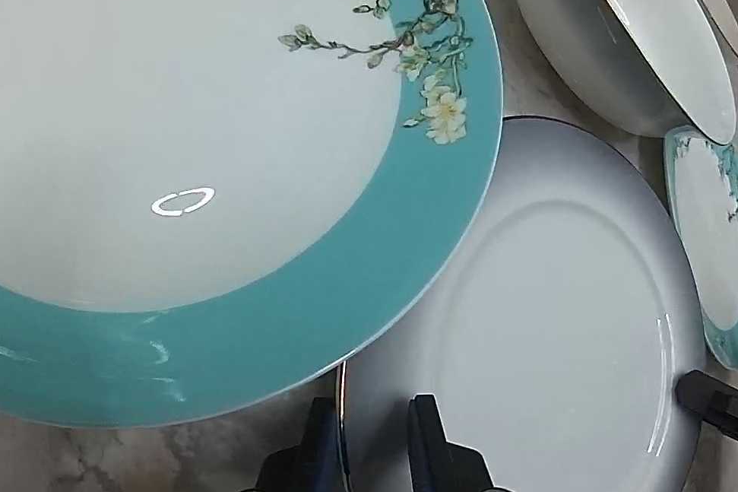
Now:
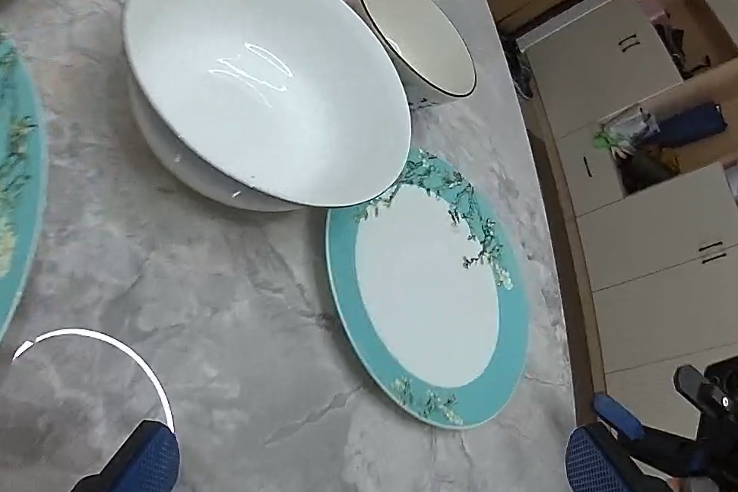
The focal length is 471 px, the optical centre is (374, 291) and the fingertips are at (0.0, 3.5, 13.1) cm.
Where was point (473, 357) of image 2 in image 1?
[731, 306]
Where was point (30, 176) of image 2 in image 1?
[471, 38]
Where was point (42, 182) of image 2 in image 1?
[492, 44]
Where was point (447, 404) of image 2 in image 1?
[721, 345]
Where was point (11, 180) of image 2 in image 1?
[437, 39]
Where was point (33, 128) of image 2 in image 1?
out of view
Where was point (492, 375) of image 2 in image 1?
out of view
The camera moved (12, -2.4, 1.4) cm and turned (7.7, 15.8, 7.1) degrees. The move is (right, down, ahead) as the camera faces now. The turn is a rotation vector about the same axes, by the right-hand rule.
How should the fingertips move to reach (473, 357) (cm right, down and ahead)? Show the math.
In image 1: (731, 306)
Lens distortion: too large to triangulate
Estimated depth ≈ 33.8 cm
Right of the camera ≈ 7.3 cm
Down from the camera ≈ 4.8 cm
From the fingertips = (right, down, depth) − fingertips = (7.3, 4.8, 33.8) − (0.0, 3.5, 13.1) = (7.3, 1.3, 20.7) cm
If I closed now, would that point be between the fingertips? no
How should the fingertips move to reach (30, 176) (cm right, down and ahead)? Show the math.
In image 1: (471, 38)
Lens distortion: too large to triangulate
Estimated depth ≈ 14.9 cm
Right of the camera ≈ -14.0 cm
Down from the camera ≈ -4.7 cm
From the fingertips = (right, down, depth) − fingertips = (-14.0, -4.7, 14.9) − (0.0, 3.5, 13.1) = (-14.0, -8.2, 1.8) cm
If I closed now, would that point be between the fingertips? no
